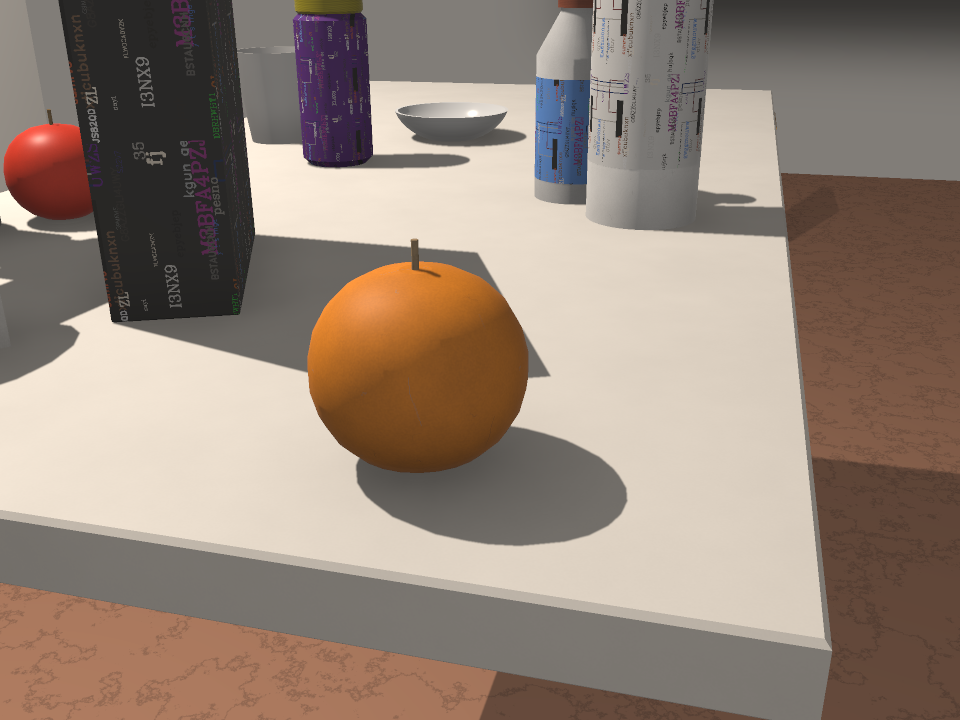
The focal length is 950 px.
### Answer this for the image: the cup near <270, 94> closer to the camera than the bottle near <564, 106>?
No.

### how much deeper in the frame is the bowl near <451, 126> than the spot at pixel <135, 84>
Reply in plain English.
Something like 484 mm.

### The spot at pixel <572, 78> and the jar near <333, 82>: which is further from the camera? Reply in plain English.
It would be the jar near <333, 82>.

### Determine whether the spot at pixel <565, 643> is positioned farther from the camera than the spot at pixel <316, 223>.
No.

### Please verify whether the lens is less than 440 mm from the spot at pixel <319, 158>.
No.

